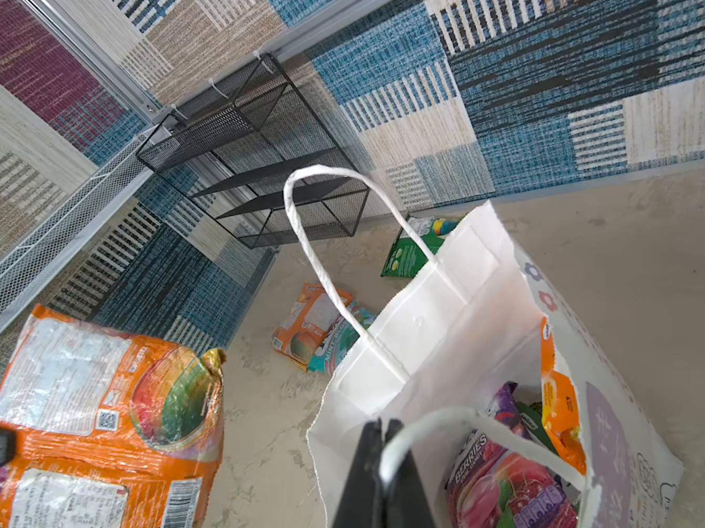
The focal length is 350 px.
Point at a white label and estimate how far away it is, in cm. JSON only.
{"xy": [67, 508], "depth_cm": 20.3}
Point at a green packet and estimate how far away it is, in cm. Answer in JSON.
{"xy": [405, 258], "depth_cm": 64.4}
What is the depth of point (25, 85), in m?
0.631
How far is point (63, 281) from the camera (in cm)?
64.7
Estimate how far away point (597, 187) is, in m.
0.556
